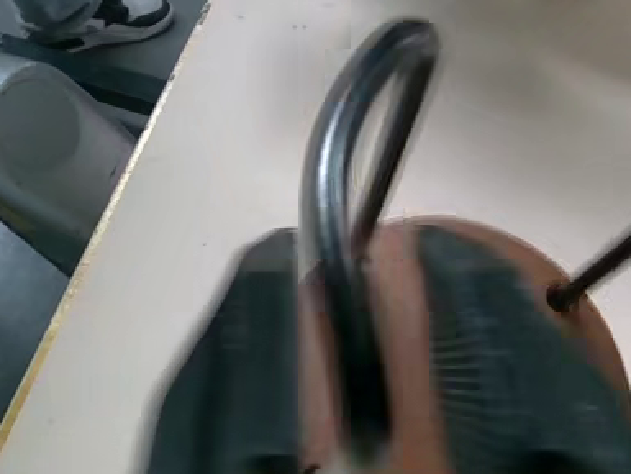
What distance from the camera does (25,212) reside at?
0.382m

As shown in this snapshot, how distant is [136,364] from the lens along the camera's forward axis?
201mm

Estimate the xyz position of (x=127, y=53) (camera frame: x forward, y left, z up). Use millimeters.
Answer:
(1053, 317, 308)

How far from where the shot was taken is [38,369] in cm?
19.9

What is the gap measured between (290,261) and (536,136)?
18.3 cm

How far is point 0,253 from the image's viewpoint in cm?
99.2

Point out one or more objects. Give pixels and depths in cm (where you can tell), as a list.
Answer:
- shoe (113,20): 100.8 cm
- wire arch (348,164)

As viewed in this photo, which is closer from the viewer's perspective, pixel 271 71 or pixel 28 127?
pixel 271 71

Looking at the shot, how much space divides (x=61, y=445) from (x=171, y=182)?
0.090 meters

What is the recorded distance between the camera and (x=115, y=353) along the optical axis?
0.661 feet

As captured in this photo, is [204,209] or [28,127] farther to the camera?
[28,127]

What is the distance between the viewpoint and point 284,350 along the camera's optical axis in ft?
0.236

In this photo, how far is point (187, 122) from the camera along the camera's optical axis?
0.234m

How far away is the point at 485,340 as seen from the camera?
7.2 centimetres

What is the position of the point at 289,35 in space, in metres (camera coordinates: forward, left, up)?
(0.252, 0.010, 0.080)

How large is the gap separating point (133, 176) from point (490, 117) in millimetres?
133

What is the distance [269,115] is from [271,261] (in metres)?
0.164

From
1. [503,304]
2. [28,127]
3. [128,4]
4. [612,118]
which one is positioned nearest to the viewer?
[503,304]
